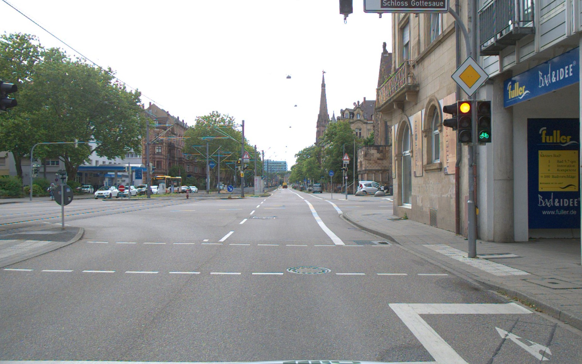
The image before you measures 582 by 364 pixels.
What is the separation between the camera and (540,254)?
9.98 metres

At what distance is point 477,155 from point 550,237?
2683mm

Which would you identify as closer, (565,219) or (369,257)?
(369,257)

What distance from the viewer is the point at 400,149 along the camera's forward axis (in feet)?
69.3

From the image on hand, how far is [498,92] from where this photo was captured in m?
12.2

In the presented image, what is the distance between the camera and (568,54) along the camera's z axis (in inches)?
370

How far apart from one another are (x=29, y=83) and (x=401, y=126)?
206 ft

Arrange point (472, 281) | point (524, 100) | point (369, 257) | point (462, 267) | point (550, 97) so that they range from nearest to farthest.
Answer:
point (472, 281) → point (462, 267) → point (369, 257) → point (524, 100) → point (550, 97)

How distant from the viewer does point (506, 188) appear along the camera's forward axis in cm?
1210

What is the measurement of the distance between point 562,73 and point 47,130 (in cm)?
6854

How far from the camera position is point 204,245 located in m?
11.7

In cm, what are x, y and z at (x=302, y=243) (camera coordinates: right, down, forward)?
(18, 156, 1242)

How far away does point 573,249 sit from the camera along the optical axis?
1059 cm

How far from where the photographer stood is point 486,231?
489 inches

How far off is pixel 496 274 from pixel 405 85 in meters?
10.7

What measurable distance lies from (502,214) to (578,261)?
3.20 metres

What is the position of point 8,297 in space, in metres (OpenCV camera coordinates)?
(-3.69, 1.45, 6.29)

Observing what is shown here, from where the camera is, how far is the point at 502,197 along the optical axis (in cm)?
1215

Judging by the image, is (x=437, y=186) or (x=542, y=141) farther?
(x=437, y=186)

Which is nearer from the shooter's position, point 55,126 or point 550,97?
point 550,97

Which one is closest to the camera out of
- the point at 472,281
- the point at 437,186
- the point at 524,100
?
the point at 472,281

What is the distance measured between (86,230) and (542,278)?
12759mm

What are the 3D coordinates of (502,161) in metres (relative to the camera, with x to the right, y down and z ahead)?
(5.13, -0.41, 12.14)
